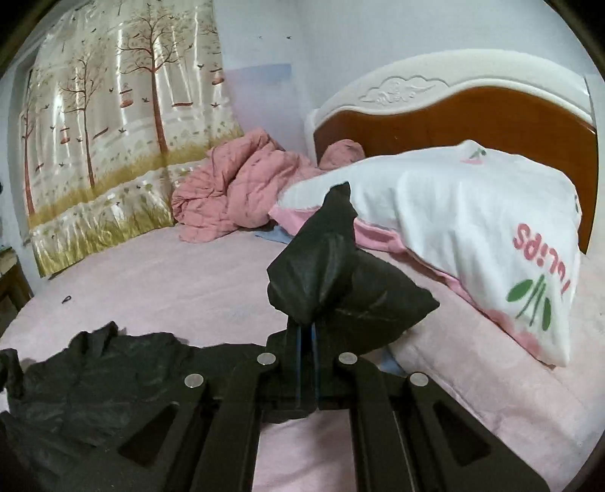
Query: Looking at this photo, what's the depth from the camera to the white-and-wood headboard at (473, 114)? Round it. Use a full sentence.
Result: The range from the camera to the white-and-wood headboard at (473, 114) is 0.39 m.
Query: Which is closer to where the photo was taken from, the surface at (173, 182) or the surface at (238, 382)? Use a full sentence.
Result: Between the surface at (173, 182) and the surface at (238, 382), the one closer to the camera is the surface at (238, 382).
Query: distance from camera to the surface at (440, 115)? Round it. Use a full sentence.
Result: The distance from the camera to the surface at (440, 115) is 0.49 m.
